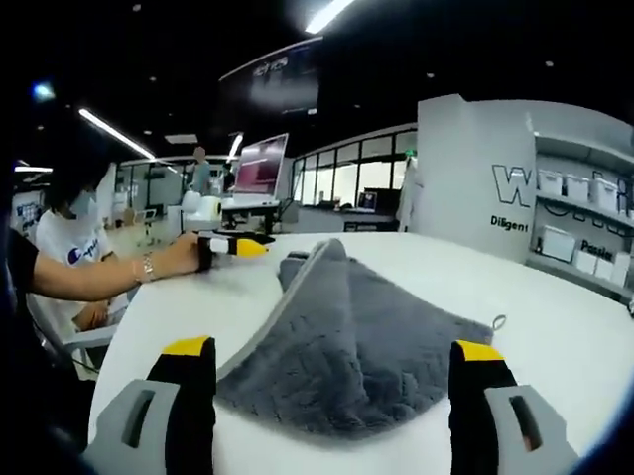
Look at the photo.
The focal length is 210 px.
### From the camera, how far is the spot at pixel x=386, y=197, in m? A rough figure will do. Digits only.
2.69

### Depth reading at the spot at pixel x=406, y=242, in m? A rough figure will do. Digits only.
0.87

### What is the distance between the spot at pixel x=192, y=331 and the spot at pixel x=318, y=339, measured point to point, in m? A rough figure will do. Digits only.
0.16

